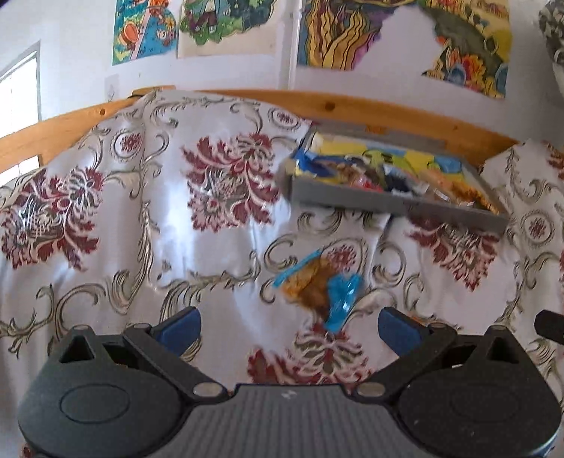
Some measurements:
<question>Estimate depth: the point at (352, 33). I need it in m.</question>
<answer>0.498m</answer>
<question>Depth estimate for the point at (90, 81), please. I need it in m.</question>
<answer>0.643m</answer>
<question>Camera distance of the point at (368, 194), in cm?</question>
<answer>35.8cm</answer>
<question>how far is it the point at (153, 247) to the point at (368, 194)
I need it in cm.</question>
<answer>27.2cm</answer>
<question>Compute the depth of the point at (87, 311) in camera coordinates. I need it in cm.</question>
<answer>21.0cm</answer>
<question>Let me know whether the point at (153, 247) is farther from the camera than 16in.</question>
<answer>No</answer>
